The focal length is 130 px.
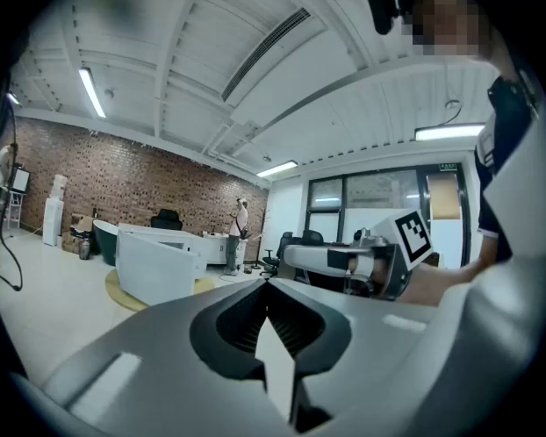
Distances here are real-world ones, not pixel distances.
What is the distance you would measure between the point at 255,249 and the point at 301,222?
1616 millimetres

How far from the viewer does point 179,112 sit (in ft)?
5.74

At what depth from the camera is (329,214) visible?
311.2 cm

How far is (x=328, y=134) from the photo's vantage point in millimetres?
2102

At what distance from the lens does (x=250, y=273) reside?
305.6 centimetres

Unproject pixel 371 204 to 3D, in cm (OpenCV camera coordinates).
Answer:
(216.0, -31.4, 250.8)

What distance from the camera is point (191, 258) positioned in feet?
1.19

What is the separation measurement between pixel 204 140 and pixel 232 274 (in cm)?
318.7

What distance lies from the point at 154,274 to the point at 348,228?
3218mm

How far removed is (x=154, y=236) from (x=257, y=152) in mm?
3053

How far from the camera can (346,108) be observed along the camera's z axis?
4.754ft

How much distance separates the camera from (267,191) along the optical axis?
435.4 cm

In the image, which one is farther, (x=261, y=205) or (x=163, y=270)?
(x=261, y=205)

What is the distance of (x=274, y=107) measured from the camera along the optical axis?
1390 millimetres

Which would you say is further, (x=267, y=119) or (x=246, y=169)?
(x=246, y=169)

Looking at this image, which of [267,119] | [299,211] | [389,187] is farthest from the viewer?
[299,211]

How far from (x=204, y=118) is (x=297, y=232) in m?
3.24

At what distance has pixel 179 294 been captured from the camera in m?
0.37

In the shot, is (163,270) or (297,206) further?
(297,206)

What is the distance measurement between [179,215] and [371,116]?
160.29 inches

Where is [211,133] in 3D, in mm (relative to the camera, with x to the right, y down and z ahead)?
(-1346, -1857, 2438)

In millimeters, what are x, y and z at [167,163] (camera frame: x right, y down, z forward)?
(-2362, -1231, 2356)

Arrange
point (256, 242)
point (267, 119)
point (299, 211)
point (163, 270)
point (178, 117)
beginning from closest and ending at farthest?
1. point (163, 270)
2. point (267, 119)
3. point (178, 117)
4. point (299, 211)
5. point (256, 242)
